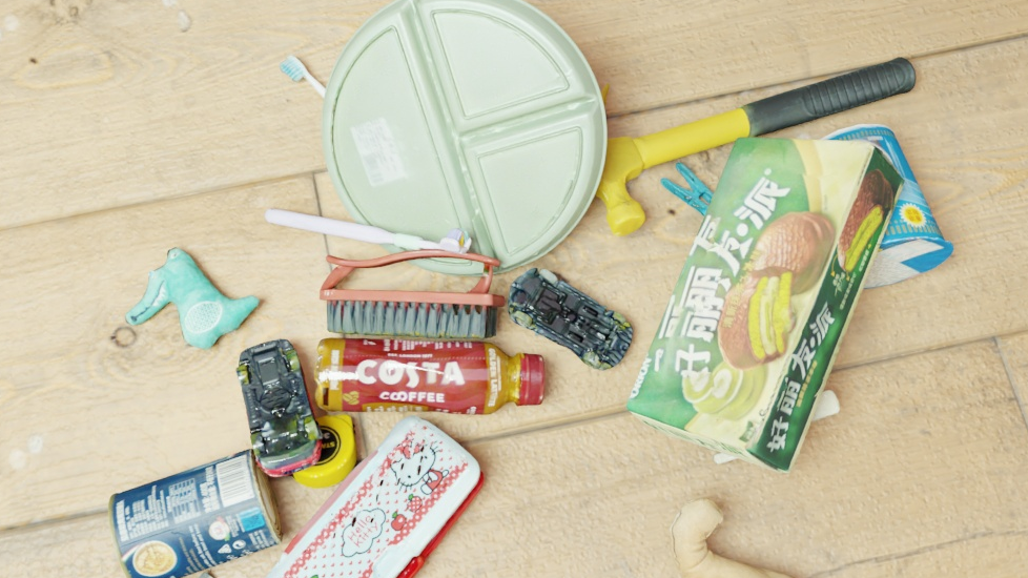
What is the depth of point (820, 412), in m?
0.733
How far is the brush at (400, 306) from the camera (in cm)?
75.8
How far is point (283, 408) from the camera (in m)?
0.710
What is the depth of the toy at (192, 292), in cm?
78.5
